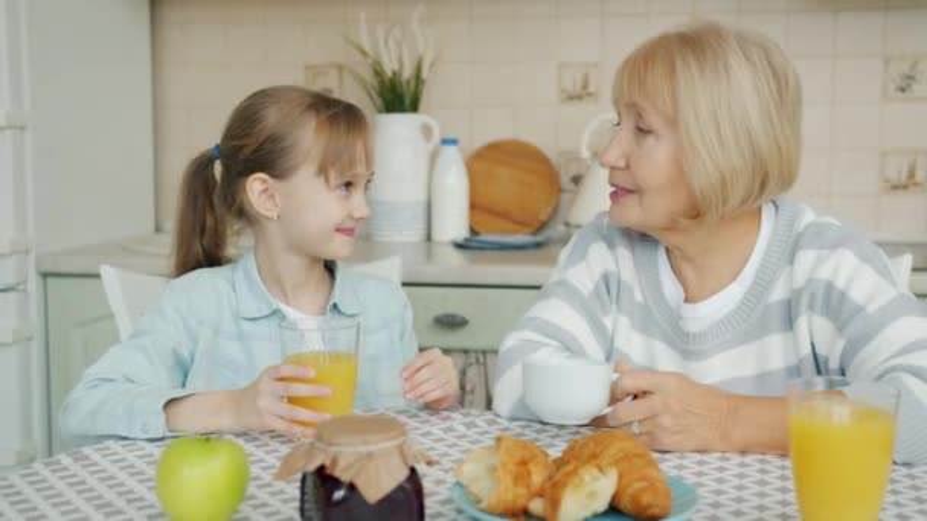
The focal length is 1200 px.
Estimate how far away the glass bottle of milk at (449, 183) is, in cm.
281.6
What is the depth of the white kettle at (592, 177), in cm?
273.4
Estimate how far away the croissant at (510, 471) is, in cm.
100.8
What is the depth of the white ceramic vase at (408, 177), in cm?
283.0
